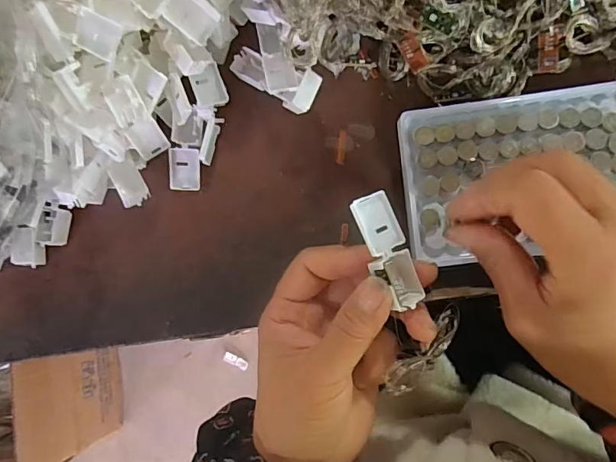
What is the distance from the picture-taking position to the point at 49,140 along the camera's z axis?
27.9cm

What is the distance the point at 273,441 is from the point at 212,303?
0.109 m

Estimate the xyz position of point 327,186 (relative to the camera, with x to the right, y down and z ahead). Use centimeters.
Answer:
(1.3, -2.9, 30.3)

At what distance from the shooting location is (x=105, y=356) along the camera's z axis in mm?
1000

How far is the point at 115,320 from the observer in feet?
1.035

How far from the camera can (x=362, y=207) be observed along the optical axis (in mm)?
216

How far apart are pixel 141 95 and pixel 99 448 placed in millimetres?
1073

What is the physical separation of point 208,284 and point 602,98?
10.51 inches

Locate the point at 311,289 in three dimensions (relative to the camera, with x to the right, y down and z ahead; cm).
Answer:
(0.2, 3.1, 24.2)

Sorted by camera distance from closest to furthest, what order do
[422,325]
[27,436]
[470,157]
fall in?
[422,325], [470,157], [27,436]

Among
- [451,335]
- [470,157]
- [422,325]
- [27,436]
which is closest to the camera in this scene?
[422,325]

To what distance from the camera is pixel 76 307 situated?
0.319 meters

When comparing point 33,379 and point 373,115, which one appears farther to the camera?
point 33,379

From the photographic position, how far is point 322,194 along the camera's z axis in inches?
11.92

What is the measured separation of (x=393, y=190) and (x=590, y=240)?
131 mm

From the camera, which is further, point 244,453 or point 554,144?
point 554,144

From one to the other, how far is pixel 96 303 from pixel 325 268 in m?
0.179

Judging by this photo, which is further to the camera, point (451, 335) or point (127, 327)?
point (127, 327)

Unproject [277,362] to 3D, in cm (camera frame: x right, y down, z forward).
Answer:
(-1.6, 6.9, 23.9)

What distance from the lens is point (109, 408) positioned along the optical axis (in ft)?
3.237

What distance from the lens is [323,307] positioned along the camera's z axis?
0.251m

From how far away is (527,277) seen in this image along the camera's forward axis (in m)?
0.210

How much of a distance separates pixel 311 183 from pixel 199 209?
0.078m
